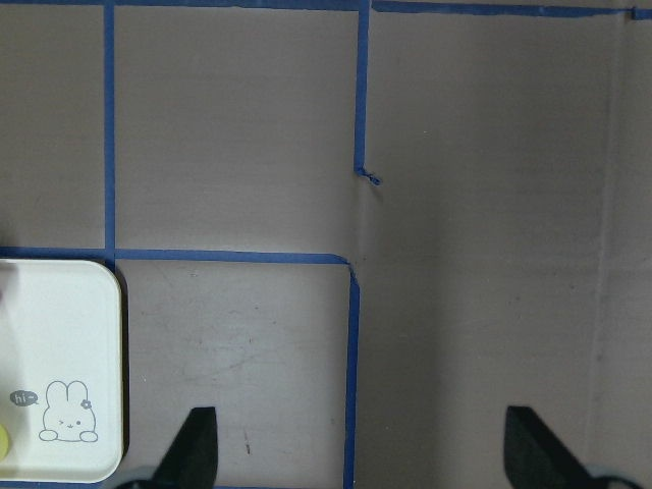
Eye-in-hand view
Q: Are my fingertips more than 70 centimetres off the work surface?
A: No.
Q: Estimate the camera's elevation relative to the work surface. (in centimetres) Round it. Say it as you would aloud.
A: Forty-six centimetres.
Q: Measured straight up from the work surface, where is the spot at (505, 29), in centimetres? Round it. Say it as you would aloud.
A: Zero centimetres.
